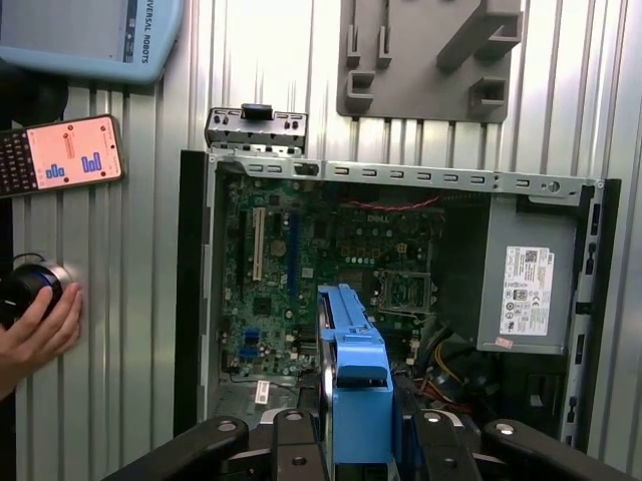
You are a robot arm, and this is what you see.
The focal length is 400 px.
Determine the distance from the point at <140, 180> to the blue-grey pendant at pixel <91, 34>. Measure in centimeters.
16.6

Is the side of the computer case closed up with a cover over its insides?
No, the case is open and its insides are in view.

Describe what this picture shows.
A gripper holds a blue plastic part over an open desktop computer on a ribbed metal surface, with a person's hand and some handheld devices off to the left.

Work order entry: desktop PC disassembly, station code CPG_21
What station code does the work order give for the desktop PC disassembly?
The station code is CPG_21.

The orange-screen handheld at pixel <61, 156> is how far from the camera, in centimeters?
46.4

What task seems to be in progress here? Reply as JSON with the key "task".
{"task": "removing or installing a blue part in an open desktop computer"}

